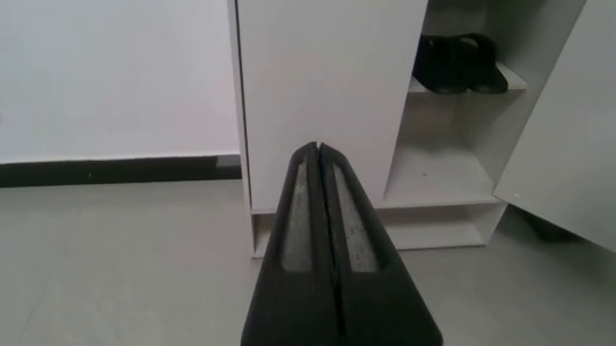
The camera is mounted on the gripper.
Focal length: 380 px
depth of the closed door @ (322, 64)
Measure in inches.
That's 19.0 inches.
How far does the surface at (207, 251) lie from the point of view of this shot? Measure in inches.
About 29.2 inches.
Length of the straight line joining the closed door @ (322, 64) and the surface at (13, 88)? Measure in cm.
Roughly 63.2 centimeters in a straight line.
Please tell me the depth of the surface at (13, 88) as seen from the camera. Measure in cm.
70.7 centimeters, roughly.
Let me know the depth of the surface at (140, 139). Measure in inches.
It's 31.9 inches away.
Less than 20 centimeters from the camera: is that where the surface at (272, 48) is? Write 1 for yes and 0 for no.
0
